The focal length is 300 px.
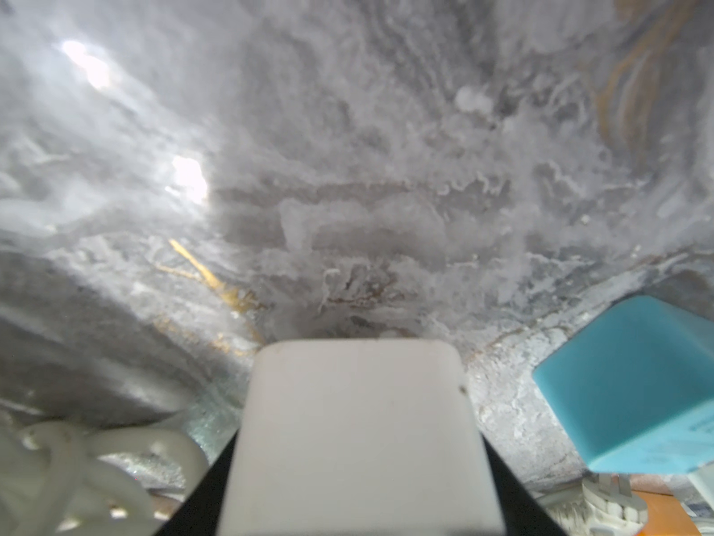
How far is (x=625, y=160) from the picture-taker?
66 mm

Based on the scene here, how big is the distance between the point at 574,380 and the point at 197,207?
0.12 metres

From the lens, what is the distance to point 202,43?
0.04m

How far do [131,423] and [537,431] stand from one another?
7.29 inches

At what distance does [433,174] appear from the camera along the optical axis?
6.2cm

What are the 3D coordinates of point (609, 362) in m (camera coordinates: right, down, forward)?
(0.081, 0.028, 0.097)

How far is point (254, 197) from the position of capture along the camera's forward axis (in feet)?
0.20

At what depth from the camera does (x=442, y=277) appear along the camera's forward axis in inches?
3.21

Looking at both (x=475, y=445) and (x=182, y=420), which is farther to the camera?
(x=182, y=420)

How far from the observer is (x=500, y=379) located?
122 millimetres

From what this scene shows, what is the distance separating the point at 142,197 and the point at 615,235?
114 millimetres

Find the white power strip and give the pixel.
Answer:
(354, 418)

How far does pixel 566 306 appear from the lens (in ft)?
0.32

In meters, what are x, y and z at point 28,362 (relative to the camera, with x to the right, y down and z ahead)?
(-0.087, 0.023, 0.081)

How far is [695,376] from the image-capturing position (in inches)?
3.26

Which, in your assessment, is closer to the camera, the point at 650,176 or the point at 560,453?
the point at 650,176

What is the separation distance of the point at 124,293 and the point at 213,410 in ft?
0.18

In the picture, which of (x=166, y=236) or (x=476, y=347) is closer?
(x=166, y=236)
